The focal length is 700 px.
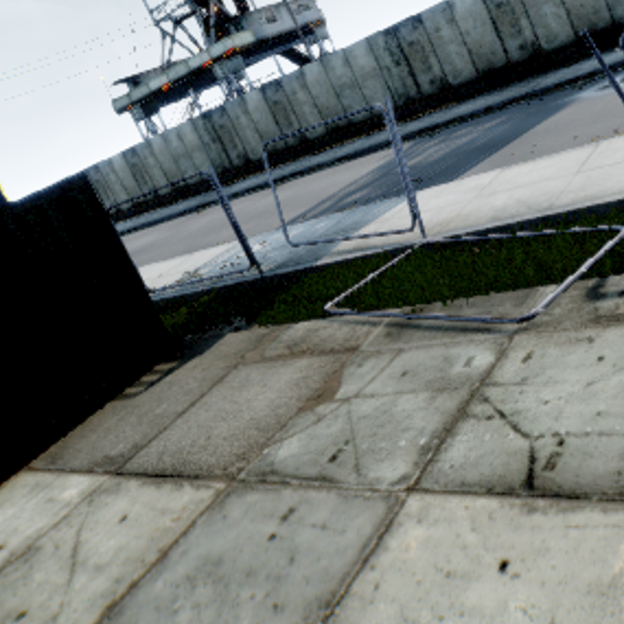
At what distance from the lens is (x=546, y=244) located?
8.12 m

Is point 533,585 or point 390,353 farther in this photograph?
point 390,353

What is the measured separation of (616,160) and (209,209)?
21.0 m

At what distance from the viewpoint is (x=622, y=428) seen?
4653mm

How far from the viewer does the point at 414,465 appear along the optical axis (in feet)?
18.0

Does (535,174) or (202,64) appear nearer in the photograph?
(535,174)

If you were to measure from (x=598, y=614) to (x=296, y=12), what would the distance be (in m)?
45.3

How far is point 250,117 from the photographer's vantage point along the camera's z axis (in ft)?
98.0

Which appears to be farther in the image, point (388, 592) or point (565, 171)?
point (565, 171)

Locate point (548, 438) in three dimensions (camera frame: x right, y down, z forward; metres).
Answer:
(1.64, 0.83, 4.95)

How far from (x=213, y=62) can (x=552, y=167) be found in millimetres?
34481

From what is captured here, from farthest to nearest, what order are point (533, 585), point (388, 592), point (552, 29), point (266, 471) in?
point (552, 29)
point (266, 471)
point (388, 592)
point (533, 585)

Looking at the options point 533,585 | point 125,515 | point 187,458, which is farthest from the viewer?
point 187,458

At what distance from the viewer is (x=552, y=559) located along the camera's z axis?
13.3ft

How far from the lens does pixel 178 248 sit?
73.4 ft

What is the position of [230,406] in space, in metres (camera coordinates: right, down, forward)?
(-0.85, 0.94, 8.23)

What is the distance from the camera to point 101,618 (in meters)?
5.81

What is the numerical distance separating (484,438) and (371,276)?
4.77m

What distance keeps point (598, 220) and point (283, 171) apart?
20.3 metres

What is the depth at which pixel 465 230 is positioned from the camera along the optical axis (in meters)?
9.92

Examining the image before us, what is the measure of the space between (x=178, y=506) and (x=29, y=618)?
1283mm

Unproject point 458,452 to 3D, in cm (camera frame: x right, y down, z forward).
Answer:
(109, 97, 534)

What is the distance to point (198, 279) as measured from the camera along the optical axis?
1450 centimetres
